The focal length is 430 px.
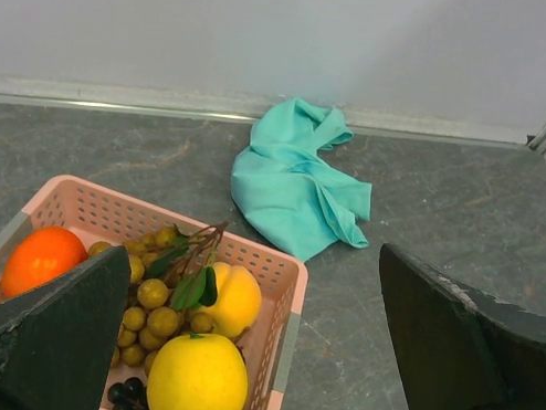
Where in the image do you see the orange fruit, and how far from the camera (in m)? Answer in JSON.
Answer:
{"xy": [42, 258], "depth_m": 0.398}

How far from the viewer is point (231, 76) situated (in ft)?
2.371

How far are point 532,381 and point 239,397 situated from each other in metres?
0.312

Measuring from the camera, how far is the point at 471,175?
0.813m

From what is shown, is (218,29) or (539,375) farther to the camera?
(218,29)

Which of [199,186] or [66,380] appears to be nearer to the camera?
[66,380]

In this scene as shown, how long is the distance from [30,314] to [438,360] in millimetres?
91

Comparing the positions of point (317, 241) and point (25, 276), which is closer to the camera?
point (25, 276)

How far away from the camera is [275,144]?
2.137 ft

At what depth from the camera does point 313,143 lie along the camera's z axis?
71.2cm

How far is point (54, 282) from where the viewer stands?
0.353ft

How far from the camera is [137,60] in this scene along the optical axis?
2.200 ft

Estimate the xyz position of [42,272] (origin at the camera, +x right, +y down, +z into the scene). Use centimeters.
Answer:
(-21.4, 6.3, 39.3)

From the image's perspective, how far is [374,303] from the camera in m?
0.563

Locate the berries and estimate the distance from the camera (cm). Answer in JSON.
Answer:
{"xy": [163, 322], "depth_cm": 38.2}

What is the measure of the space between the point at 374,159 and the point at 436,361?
68.6 cm

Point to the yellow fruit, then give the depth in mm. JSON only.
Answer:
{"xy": [197, 382], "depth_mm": 326}

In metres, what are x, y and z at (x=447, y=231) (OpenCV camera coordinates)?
(0.276, 0.042, 0.693)

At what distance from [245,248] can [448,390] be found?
38.0 cm

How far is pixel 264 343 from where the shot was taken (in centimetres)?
47.9
